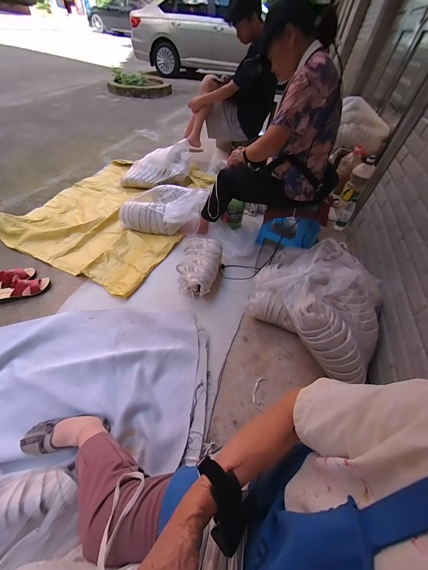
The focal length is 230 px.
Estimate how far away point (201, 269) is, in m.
1.11
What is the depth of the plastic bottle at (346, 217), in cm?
158.5
